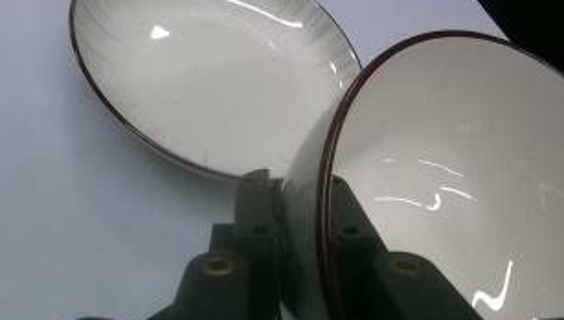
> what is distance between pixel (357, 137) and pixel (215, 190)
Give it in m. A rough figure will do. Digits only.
0.10
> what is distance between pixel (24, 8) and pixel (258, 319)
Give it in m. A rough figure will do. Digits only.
0.24
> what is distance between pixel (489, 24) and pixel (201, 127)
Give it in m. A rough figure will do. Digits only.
0.41
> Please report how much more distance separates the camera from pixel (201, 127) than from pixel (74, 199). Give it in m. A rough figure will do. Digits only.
0.05
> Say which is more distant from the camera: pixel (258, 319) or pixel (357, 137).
pixel (357, 137)
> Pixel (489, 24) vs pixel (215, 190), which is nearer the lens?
pixel (215, 190)
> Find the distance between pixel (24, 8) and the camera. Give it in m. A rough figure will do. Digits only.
0.22
